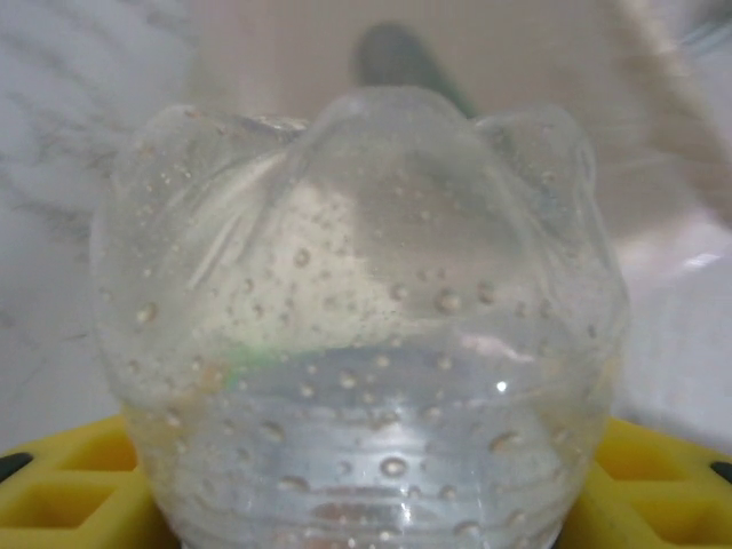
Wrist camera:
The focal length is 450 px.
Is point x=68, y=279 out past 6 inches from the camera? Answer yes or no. Yes.
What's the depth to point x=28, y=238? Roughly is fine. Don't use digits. Eleven inches.
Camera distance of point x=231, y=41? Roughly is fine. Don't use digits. Eighteen inches.
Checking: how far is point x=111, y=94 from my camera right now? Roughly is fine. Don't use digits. Fourteen inches.
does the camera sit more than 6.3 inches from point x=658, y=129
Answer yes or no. Yes.
